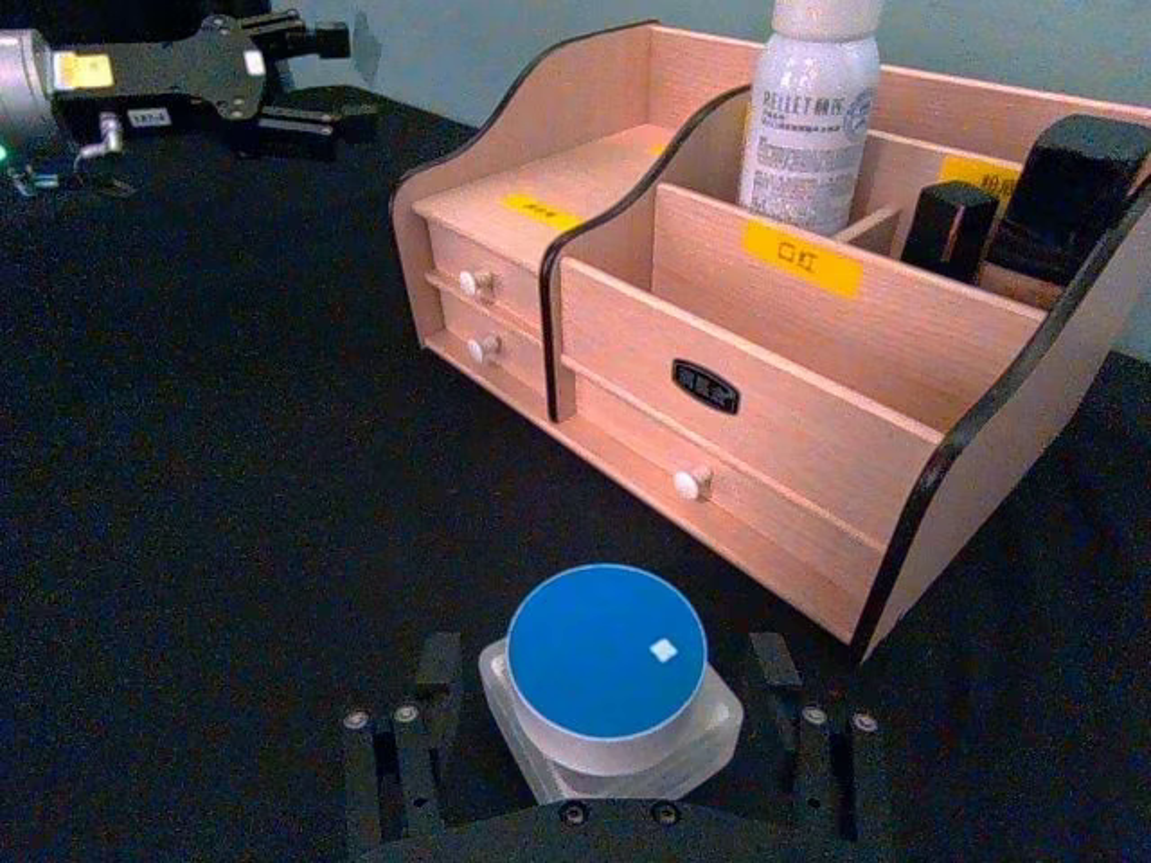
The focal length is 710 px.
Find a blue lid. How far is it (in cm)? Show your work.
Pixel: (605, 639)
Edges: (508, 652), (705, 652)
Size in pixels = 705 − 508 = 197 px
Actual size ≈ 5.3 cm
Depth = focal length × actual size ÷ size in pixels = 710 × 5.3 ÷ 197 = 19.1 cm
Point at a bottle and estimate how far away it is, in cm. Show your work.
Pixel: (817, 76)
Edges: (753, 95), (869, 121)
Size in pixels = √((869 − 753)² + (121 − 95)²) = 119 px
Actual size ≈ 4.3 cm
Depth = focal length × actual size ÷ size in pixels = 710 × 4.3 ÷ 119 = 25.7 cm
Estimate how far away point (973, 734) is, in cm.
22.3
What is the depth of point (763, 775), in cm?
21.9
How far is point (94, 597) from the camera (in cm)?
27.9
